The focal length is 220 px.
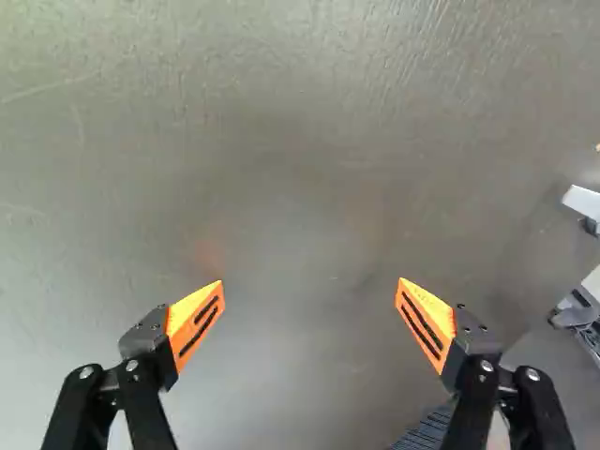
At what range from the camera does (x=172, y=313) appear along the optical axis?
5.24 inches

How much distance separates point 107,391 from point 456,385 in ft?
0.547

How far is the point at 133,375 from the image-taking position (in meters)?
0.097

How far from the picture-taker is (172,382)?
118 millimetres

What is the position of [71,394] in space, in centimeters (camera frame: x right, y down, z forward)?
(-9.8, 6.6, 8.8)

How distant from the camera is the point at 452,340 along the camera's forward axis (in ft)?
0.377

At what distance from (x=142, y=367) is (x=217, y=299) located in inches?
2.93

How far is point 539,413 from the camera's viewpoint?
0.083 m

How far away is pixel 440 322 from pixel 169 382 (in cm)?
15.1

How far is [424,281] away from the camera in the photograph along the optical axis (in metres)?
0.231

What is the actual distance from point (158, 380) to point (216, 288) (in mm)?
68

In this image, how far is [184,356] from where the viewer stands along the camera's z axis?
0.128 m

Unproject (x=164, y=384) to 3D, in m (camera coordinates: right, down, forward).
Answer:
(-0.073, 0.077, 0.112)

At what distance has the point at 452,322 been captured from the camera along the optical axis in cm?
12.6

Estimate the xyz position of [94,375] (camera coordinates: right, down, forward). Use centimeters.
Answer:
(-9.6, 6.3, 9.7)

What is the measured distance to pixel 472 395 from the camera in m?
0.091
